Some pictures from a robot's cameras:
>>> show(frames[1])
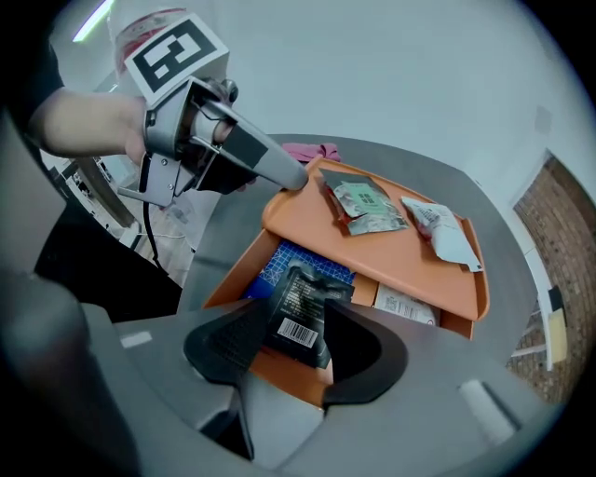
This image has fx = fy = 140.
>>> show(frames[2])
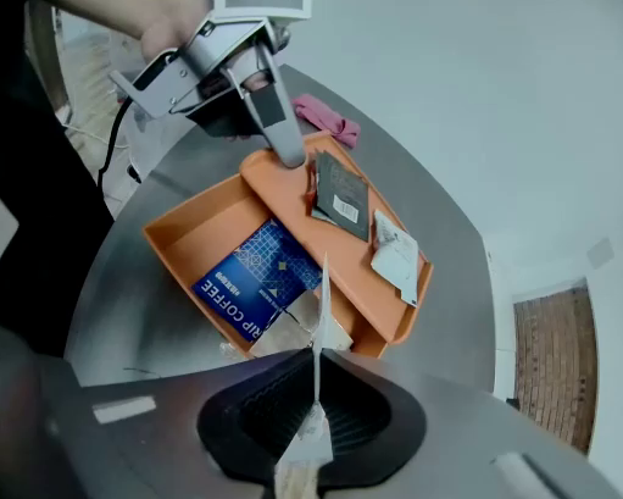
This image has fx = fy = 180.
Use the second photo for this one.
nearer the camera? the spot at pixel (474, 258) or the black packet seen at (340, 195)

The black packet seen at (340, 195) is nearer.

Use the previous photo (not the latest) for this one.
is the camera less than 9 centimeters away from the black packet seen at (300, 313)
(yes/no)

No

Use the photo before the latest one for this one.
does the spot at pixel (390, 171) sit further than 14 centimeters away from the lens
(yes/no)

Yes

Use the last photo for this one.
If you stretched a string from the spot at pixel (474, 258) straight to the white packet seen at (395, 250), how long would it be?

That's roughly 70.3 centimeters.

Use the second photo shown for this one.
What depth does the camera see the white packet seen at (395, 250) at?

It's about 18.4 centimeters away.

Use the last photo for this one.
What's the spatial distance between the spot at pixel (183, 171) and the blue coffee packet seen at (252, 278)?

Around 16.2 centimeters, point to point.

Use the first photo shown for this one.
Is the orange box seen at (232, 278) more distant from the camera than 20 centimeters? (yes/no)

No

